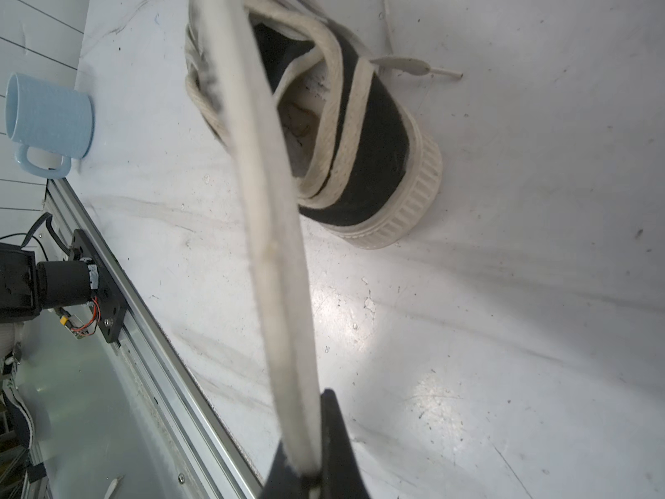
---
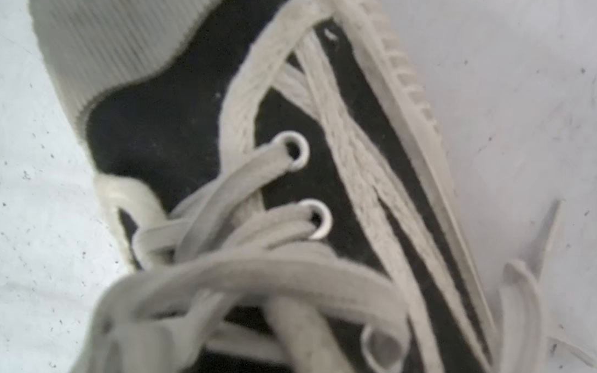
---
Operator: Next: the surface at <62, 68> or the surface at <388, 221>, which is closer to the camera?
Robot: the surface at <388, 221>
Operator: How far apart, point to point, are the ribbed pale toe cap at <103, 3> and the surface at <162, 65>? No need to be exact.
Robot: 19 mm
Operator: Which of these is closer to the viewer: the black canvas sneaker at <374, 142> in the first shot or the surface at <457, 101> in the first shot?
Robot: the black canvas sneaker at <374, 142> in the first shot
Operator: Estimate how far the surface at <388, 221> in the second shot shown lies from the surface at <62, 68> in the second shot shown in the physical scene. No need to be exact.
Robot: 98 mm
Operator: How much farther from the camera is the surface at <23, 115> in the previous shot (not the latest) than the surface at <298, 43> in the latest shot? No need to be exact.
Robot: 277 mm
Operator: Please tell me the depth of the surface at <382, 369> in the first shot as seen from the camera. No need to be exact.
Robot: 183 mm
